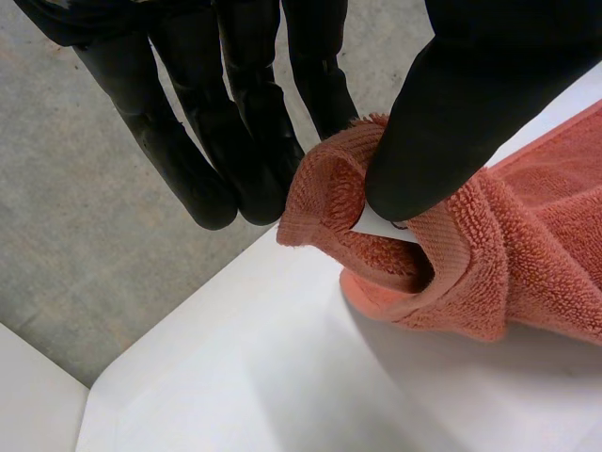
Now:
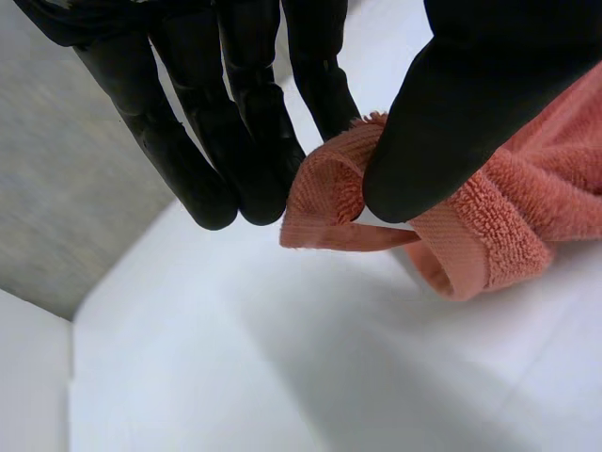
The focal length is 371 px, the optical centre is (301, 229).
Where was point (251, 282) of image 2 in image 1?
[248, 390]
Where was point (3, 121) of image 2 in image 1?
[74, 204]
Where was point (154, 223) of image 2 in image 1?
[182, 303]
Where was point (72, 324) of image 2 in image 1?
[90, 391]
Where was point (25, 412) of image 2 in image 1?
out of view
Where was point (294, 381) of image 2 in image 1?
out of view
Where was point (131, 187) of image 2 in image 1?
[167, 268]
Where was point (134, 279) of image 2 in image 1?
[151, 357]
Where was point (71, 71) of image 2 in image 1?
[137, 167]
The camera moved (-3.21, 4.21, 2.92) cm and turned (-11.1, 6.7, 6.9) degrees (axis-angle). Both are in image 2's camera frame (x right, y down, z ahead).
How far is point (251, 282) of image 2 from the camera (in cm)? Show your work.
In image 1: (248, 390)
Lens distortion: small
Without the rotation = (248, 390) rotated by (11.1, -6.7, -6.9) degrees = (222, 320)
Shift in y = 320 - 282 = 38 px
Pixels from centre = 320 - 229 = 91 px
Depth = (focal length * move down - pixels from centre * move ahead) / shift = (371 * 4.21 - 91 * 2.92) / 38 = (1561.91 - 265.72) / 38 = 1296.19 / 38 = 34.1 cm
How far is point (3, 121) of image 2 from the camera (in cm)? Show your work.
In image 1: (74, 204)
Lens distortion: small
Without the rotation = (74, 204) rotated by (11.1, -6.7, -6.9) degrees = (-4, 159)
Shift in y = 159 - 121 = 38 px
Pixels from centre = 159 - 229 = -70 px
Depth = (focal length * move down - pixels from centre * move ahead) / shift = (371 * 4.21 - (-70) * 2.92) / 38 = (1561.91 - (-204.4)) / 38 = 1766.31 / 38 = 46.5 cm
